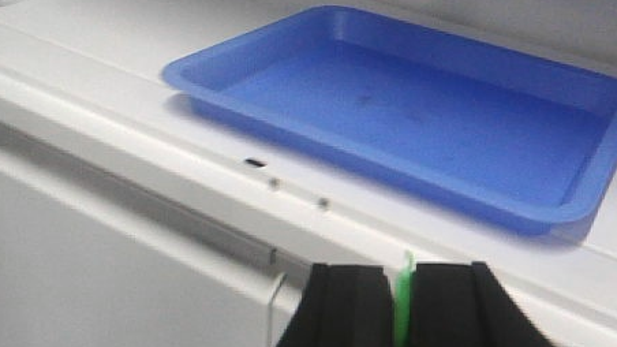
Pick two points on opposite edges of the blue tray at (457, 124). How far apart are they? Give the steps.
True size ≈ 32.7 cm
Edges: (200, 51), (614, 169)
Size in the image = √((614 − 200)² + (169 − 51)²) = 430 px
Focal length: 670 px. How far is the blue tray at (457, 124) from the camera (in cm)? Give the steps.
Distance from the camera = focal length × true size ÷ size in the image = 670 × 32.7 ÷ 430 = 51.0 cm
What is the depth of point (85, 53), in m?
0.589
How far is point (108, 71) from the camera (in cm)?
56.3
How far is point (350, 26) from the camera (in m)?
0.677
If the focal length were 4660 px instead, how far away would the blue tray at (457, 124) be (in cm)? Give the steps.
Distance from the camera = focal length × true size ÷ size in the image = 4660 × 32.7 ÷ 430 = 354.4 cm
